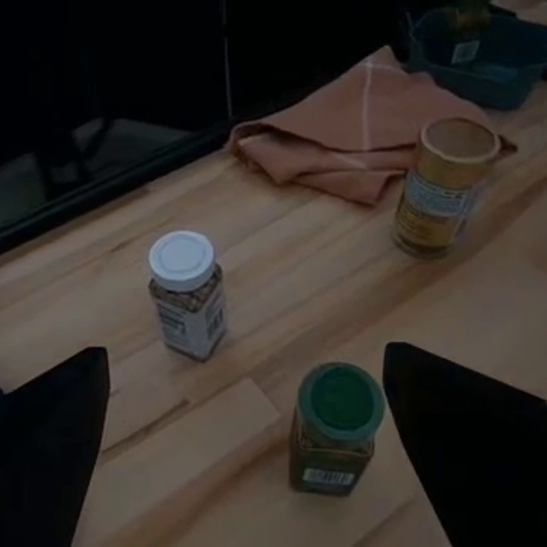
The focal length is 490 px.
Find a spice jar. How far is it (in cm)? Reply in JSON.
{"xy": [187, 272], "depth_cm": 32.5}
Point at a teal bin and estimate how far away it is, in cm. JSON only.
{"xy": [494, 81], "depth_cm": 55.5}
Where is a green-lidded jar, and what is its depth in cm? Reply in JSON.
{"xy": [339, 412], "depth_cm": 25.7}
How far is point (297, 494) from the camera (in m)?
0.33
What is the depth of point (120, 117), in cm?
211.2
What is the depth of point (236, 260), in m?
0.47
